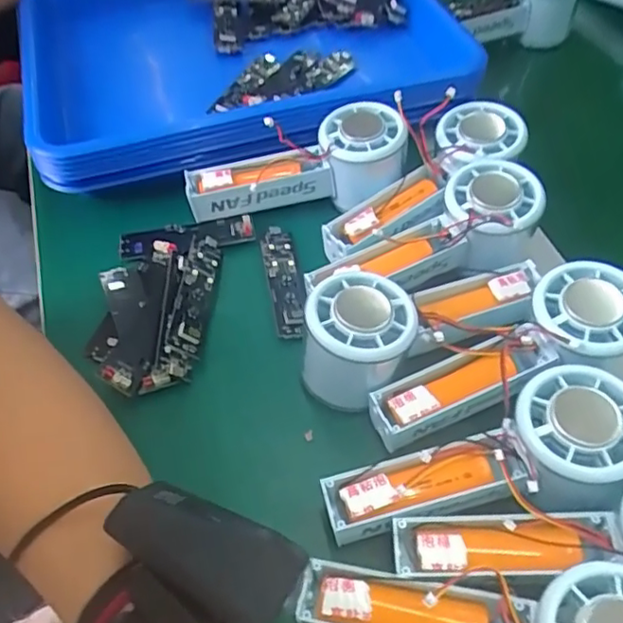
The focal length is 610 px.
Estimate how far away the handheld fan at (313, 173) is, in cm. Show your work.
Edge pixels: (194, 220), (407, 129)
True size ≈ 16.0 cm
Size in the image = √((407 − 194)² + (220 − 129)²) = 232 px
Distance = focal length × true size ÷ size in the image = 610 × 16.0 ÷ 232 = 42.1 cm
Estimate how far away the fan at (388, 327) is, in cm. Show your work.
Edge pixels: (304, 323), (529, 315)
True size ≈ 12.7 cm
Size in the image = √((529 − 304)² + (323 − 315)²) = 225 px
Distance = focal length × true size ÷ size in the image = 610 × 12.7 ÷ 225 = 34.4 cm
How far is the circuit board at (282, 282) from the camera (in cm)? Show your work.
Edge pixels: (274, 226), (297, 338)
True size ≈ 7.3 cm
Size in the image = √((297 − 274)² + (338 − 226)²) = 114 px
Distance = focal length × true size ÷ size in the image = 610 × 7.3 ÷ 114 = 39.1 cm
